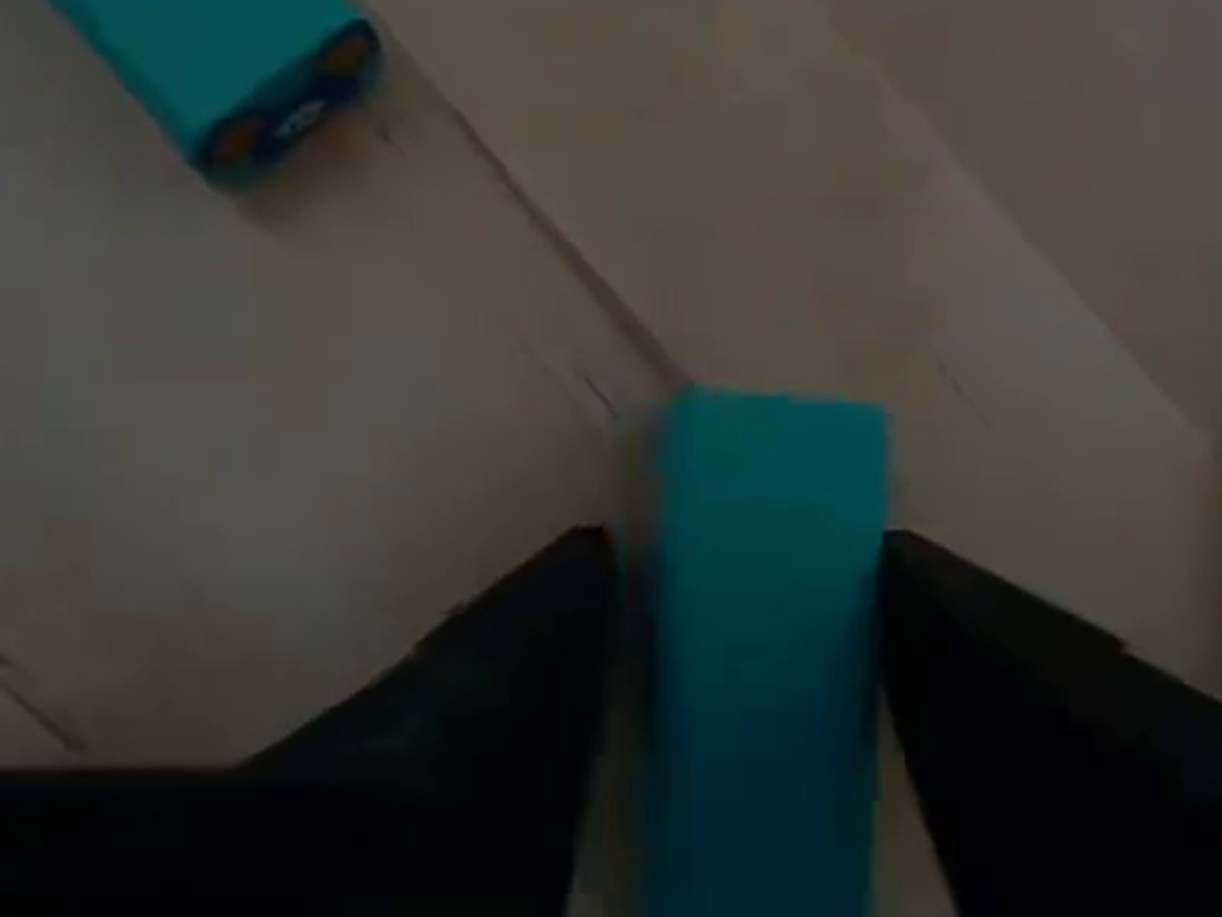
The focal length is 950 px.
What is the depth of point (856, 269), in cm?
11.2
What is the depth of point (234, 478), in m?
0.102
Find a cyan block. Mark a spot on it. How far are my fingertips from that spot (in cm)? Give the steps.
Where the fingertips would meet: at (749, 559), depth ~ 10.9 cm
Cyan block: at (775, 461), depth ~ 9.5 cm
Ahead = object depth - fingertip depth = 9.5 - 10.9 = -1.4 cm
Right of the fingertips ~ 0.1 cm
Down from the fingertips ~ -1.2 cm
Total distance = sqrt(ahead**2 + right**2 + down**2) = sqrt((-1.4)**2 + 0.1**2 + (-1.2)**2) = 1.8 cm
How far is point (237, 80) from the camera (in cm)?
9.3
